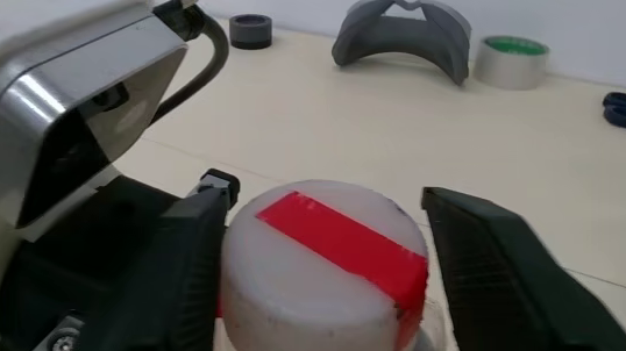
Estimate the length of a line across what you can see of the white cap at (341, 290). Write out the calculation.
True size ≈ 3.7 cm
Opposite edges: (221, 283), (423, 295)
Size in pixels = √((423 - 221)² + (295 - 283)²) = 202 px
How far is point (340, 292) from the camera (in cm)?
7.9
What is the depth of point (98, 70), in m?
0.083
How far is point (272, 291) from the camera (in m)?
0.079
